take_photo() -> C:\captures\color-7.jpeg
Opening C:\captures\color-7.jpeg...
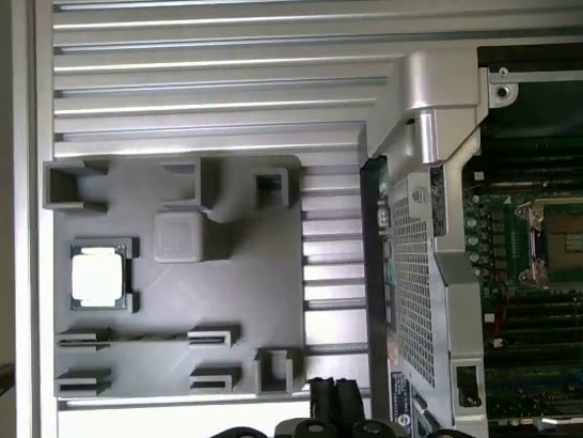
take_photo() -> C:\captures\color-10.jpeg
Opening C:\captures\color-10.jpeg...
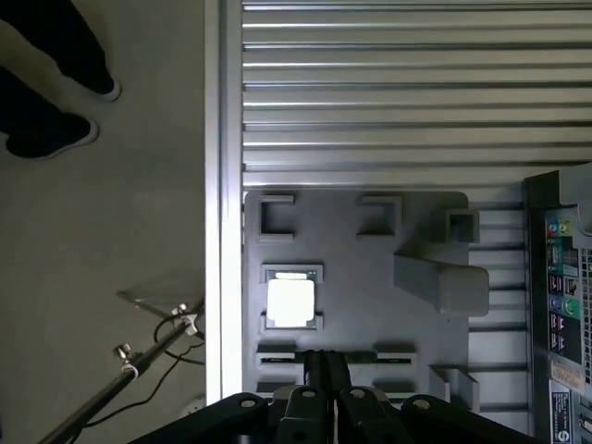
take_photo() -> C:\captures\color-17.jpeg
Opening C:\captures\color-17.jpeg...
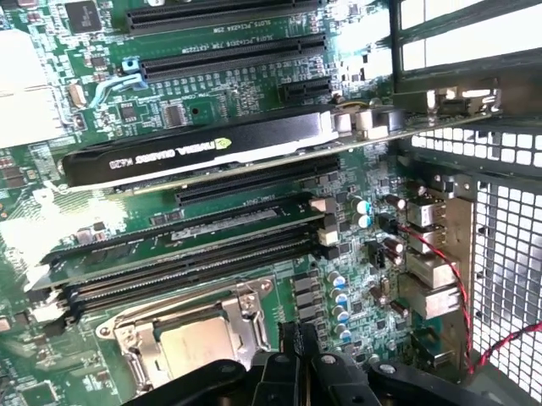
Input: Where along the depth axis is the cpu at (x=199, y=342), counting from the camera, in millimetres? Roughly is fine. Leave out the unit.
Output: 197
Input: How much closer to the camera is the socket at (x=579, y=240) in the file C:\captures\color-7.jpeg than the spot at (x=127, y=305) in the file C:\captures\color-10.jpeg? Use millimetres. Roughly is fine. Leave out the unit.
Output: 859
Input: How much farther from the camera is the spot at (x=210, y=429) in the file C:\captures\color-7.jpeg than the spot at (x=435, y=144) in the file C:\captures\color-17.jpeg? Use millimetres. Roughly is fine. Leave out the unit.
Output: 194
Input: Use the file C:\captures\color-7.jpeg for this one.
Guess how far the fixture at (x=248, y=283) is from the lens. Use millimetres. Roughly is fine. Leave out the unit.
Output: 366
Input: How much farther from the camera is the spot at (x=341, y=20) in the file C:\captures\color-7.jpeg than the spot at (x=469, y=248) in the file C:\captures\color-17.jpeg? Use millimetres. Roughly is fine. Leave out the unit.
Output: 202
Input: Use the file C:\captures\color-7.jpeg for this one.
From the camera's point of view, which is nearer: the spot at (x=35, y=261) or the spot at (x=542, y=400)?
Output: spot at (x=542, y=400)
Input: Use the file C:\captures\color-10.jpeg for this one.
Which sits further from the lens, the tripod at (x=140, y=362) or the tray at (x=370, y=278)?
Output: tripod
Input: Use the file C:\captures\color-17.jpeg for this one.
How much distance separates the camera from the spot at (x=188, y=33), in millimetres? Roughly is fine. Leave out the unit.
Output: 157
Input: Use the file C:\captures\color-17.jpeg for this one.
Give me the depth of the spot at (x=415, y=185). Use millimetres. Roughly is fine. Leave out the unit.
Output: 203
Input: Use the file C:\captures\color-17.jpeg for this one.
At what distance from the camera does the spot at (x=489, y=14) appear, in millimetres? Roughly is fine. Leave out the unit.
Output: 126
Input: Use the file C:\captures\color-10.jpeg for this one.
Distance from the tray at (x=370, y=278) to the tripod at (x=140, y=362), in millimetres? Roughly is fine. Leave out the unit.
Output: 400
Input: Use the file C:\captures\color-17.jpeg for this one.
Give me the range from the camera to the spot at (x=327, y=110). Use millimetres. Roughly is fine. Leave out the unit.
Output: 113
